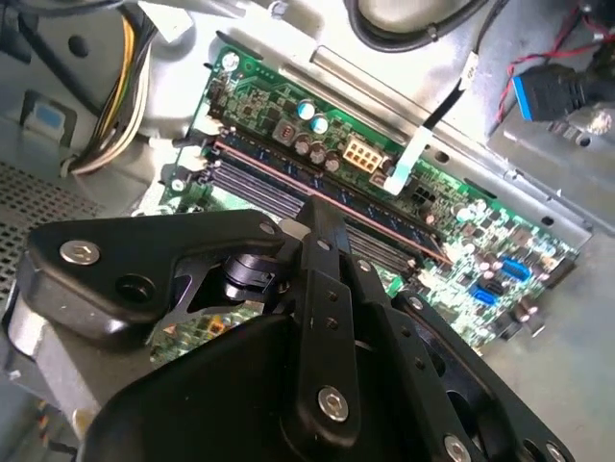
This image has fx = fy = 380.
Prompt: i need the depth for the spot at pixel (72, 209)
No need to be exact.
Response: 175 mm.

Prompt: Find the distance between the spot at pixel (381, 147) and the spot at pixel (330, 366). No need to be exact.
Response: 156 mm.

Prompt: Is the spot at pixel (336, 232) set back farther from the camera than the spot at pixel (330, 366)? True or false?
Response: True.

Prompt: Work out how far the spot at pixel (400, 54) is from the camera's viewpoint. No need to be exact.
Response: 197 mm.

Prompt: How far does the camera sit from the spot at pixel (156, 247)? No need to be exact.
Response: 81 mm.

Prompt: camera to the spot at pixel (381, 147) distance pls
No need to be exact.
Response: 205 mm.

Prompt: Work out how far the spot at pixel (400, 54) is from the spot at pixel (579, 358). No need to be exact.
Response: 198 mm.

